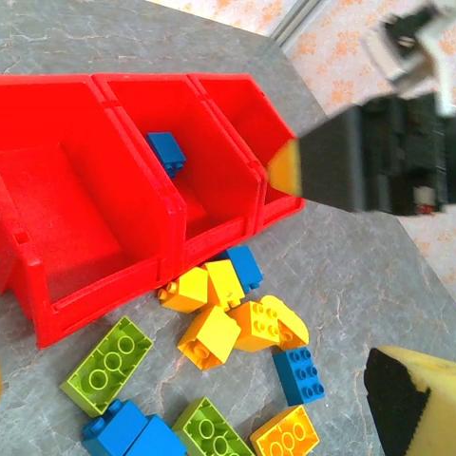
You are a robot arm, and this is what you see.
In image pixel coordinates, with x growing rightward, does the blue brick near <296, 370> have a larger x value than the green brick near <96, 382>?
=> yes
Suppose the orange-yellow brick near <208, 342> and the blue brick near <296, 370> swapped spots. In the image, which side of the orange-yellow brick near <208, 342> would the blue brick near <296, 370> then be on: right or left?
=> left
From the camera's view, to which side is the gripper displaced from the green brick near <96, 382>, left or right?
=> right
